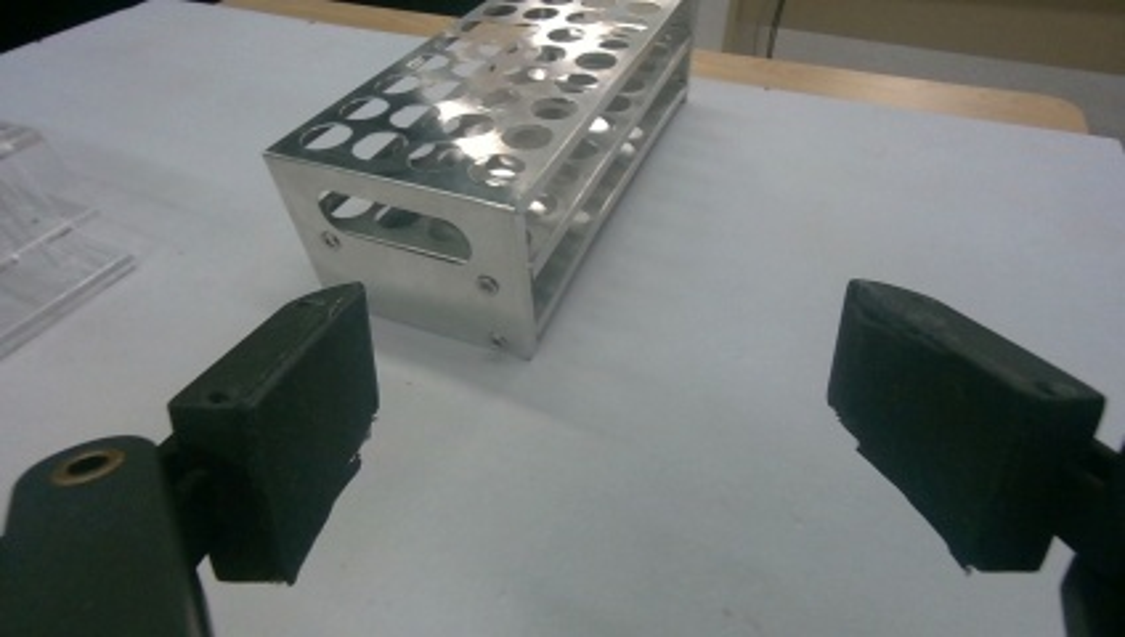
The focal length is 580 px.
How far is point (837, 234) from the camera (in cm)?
28.0
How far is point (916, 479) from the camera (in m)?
0.080
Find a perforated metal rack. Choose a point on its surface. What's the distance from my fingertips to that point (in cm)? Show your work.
Where the fingertips would meet: pixel (607, 351), depth ≈ 11.2 cm
Perforated metal rack: pixel (455, 176), depth ≈ 19.1 cm
Forward = object depth − fingertip depth = 19.1 − 11.2 = 7.9 cm
Right of the fingertips ≈ -4.4 cm
Down from the fingertips ≈ -5.3 cm
Straight-line distance = √(forward² + right² + down²) = √(7.9² + (-4.4)² + (-5.3)²) = 10.5 cm
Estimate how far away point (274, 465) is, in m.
0.068
